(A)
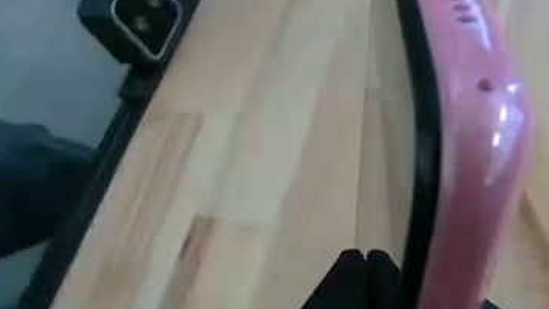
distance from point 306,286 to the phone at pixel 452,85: 0.18 metres.
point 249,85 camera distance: 0.30 metres.
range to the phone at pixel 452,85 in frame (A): 0.05 metres.
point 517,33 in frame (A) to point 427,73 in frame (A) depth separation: 0.20 metres.
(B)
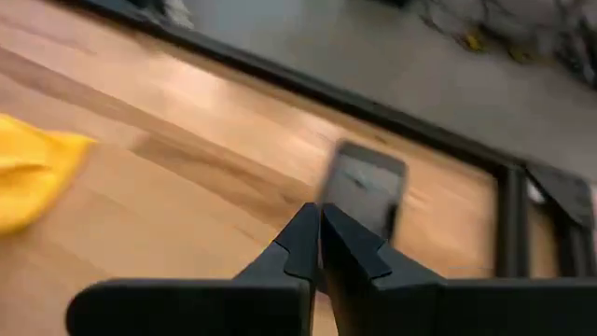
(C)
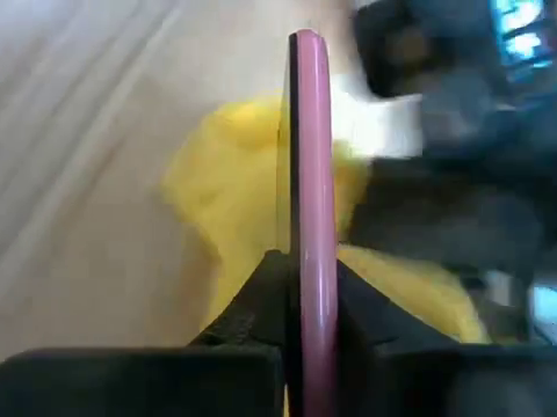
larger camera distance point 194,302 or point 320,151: Point 194,302.
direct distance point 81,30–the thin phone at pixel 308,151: 0.14 metres.
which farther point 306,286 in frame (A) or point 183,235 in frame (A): Point 183,235 in frame (A).
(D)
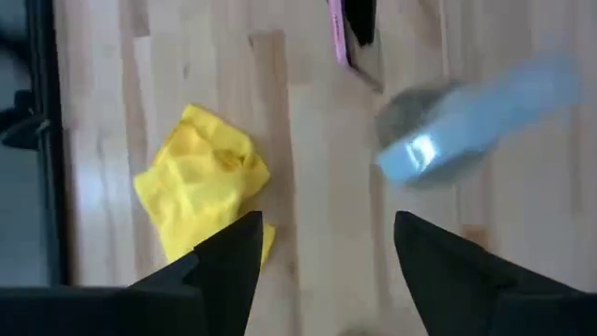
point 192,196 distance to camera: 0.36 metres.
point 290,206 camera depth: 0.39 metres.
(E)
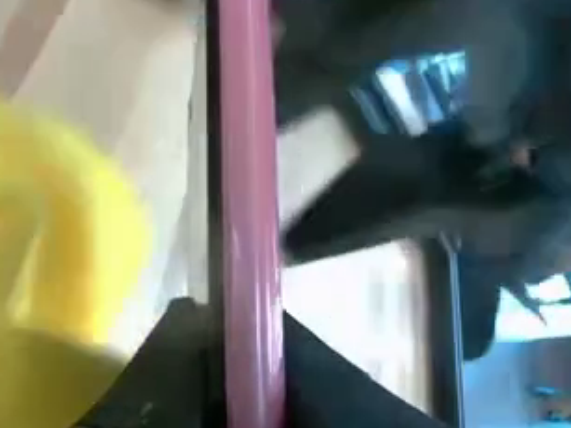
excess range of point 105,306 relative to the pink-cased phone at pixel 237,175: 0.10 metres.
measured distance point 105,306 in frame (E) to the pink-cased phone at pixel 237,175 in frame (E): 0.12 metres.
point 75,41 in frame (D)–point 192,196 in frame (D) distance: 0.31 metres.
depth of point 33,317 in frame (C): 0.13 metres.
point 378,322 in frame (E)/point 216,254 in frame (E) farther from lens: Point 378,322 in frame (E).
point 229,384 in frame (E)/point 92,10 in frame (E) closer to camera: Point 229,384 in frame (E).
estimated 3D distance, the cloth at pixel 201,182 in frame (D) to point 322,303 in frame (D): 0.21 metres.
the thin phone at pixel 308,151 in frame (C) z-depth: 0.08 metres.
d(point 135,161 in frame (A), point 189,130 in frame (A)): 0.04 metres.
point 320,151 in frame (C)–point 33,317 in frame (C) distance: 0.12 metres.
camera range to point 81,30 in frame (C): 0.16 metres.
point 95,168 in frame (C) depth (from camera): 0.15 metres.
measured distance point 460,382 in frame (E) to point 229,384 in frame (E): 0.50 metres.
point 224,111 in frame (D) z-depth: 0.41 metres.
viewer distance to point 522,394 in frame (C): 0.04 metres.
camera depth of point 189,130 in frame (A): 0.30 metres.
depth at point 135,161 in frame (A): 0.30 metres.
